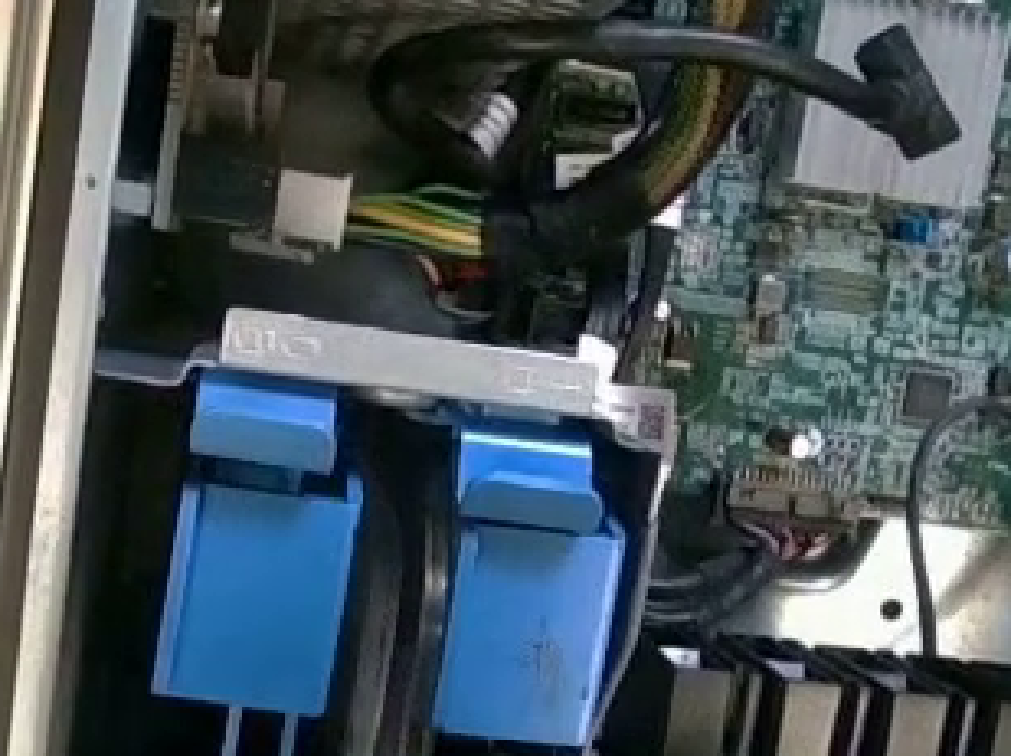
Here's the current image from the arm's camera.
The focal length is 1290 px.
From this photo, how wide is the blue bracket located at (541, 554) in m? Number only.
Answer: 0.020
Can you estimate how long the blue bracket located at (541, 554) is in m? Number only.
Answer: 0.039
